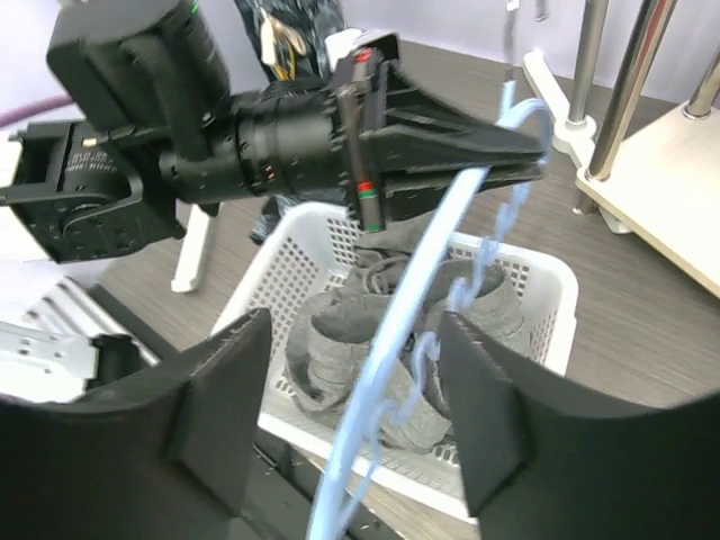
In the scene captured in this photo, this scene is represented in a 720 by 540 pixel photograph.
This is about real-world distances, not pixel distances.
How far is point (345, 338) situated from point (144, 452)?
0.41 meters

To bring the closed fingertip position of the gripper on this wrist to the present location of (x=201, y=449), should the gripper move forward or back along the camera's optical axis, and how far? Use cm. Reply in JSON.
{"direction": "back", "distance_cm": 6.1}

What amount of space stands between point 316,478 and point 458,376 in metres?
0.43

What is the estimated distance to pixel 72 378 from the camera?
423mm

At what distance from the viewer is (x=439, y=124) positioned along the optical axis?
226 mm

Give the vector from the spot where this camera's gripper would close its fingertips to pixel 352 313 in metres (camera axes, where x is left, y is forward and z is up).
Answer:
(0.007, 0.318, -0.028)

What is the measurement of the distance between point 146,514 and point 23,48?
700 mm

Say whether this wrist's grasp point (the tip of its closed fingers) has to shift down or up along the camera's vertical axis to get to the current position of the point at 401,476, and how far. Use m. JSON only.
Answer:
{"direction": "down", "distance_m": 0.160}

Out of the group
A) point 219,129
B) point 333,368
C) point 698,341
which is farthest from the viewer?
point 698,341

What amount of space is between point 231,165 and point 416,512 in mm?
395

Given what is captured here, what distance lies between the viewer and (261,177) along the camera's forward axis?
0.808 feet

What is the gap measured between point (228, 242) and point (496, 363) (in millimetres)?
647

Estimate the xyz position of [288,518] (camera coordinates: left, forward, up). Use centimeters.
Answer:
(7.9, 47.4, -26.9)

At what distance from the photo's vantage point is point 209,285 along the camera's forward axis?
0.66m

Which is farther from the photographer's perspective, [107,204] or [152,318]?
[152,318]

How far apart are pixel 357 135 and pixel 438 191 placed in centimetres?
5.0

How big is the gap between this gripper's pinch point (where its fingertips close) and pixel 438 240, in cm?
6.2

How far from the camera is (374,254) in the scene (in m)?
0.51

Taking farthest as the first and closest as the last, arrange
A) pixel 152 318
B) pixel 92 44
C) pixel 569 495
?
1. pixel 152 318
2. pixel 92 44
3. pixel 569 495

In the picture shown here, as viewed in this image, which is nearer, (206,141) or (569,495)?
(569,495)

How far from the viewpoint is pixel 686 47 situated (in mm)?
594

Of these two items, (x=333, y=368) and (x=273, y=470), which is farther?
(x=273, y=470)

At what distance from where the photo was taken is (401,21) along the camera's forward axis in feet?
2.77

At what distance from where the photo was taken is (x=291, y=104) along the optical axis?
23.7cm

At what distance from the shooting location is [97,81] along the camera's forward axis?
19.9 centimetres

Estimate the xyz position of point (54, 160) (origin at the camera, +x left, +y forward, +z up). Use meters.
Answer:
(0.175, 0.248, 0.062)

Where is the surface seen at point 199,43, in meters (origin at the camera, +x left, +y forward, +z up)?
(0.075, 0.201, 0.104)
